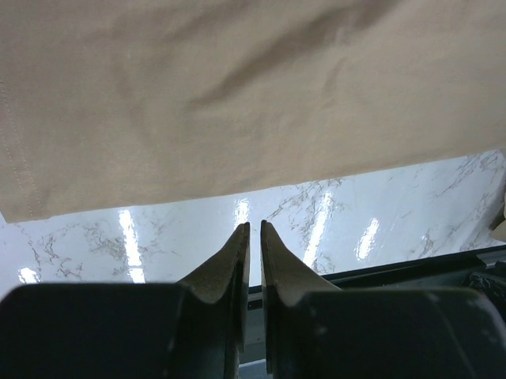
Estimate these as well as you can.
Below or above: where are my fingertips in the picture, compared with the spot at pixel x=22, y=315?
above
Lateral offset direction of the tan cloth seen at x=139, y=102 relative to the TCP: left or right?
left
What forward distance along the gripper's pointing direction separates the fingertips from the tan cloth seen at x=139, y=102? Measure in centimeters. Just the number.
7.5
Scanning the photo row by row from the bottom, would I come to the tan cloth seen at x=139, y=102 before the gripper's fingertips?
no
